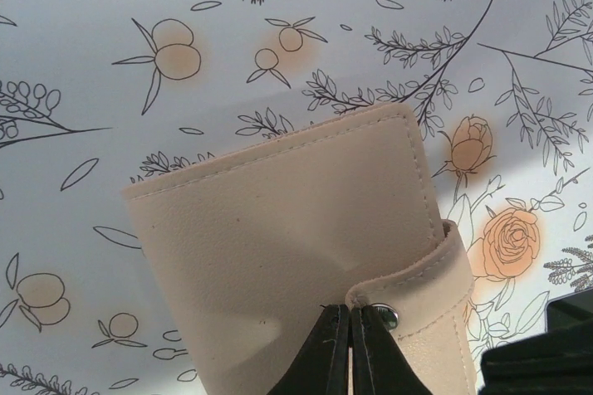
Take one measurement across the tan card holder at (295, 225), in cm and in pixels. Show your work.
Actual size ≈ 8.0 cm
Opposite edges: (178, 329), (459, 237)
Size in pixels = √((459 − 178)² + (329 − 237)²) = 296 px
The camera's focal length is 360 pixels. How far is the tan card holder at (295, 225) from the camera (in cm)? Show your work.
Distance = focal length × actual size / size in pixels = 360 × 8.0 / 296 = 9.7 cm
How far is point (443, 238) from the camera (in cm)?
10.5
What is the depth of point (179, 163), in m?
0.094
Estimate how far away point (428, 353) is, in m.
0.107
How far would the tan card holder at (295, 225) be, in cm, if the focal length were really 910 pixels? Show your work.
Distance = focal length × actual size / size in pixels = 910 × 8.0 / 296 = 24.6 cm
